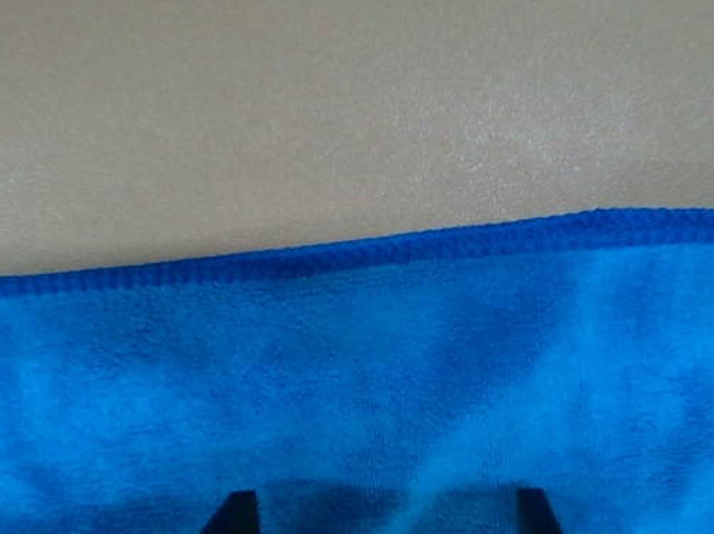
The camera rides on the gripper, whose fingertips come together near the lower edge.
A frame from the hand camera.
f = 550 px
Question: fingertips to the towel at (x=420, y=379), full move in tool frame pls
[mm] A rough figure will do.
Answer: The arm brings its fingertips to the towel at (x=420, y=379) by translating the gripper 10mm right, 42mm up and 9mm back.

